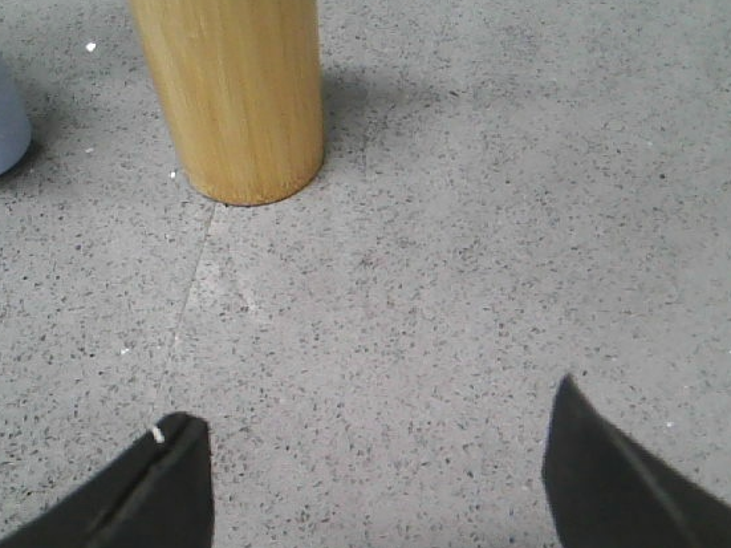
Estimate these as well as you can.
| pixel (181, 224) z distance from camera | 34 cm |
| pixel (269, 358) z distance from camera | 30 cm |
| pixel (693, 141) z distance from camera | 37 cm |
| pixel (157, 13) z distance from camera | 26 cm |
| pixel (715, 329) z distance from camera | 30 cm |
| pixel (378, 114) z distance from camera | 39 cm |
